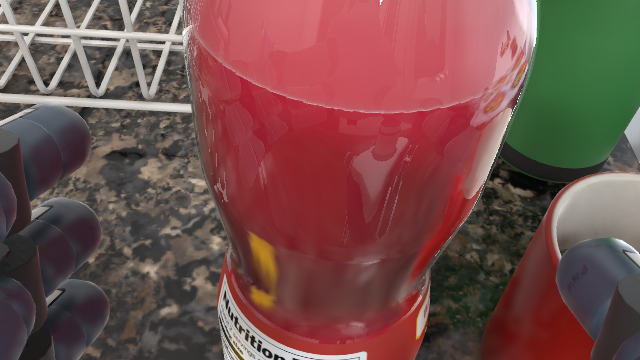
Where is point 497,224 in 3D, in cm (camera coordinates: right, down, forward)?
(10.1, 2.5, 32.3)

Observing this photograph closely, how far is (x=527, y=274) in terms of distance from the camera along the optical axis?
21.2cm

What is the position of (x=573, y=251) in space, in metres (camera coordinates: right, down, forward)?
(0.058, 0.016, 0.131)

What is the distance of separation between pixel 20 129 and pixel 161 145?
0.802 feet

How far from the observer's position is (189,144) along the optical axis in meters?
0.35

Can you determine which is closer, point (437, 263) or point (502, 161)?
point (437, 263)

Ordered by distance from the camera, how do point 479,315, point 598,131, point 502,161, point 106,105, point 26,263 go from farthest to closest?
point 502,161, point 106,105, point 598,131, point 479,315, point 26,263

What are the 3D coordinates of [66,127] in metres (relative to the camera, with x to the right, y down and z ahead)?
(-0.052, -0.011, 0.116)

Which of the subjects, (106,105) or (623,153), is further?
(623,153)

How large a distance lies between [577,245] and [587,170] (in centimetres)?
23.0

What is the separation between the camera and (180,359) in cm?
25.8

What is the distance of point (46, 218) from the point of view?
4.81 inches

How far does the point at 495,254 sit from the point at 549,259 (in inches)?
4.63

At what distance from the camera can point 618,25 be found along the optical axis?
265 mm

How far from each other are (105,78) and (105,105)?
0.081 ft

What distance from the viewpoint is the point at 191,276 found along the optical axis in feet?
0.94

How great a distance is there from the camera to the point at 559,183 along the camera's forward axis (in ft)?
1.14

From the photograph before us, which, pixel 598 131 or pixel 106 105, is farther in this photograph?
pixel 106 105

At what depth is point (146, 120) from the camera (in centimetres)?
36.2

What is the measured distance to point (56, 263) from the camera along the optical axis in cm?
11.7

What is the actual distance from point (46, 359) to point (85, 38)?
349 millimetres

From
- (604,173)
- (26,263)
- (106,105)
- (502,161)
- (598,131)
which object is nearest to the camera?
(26,263)
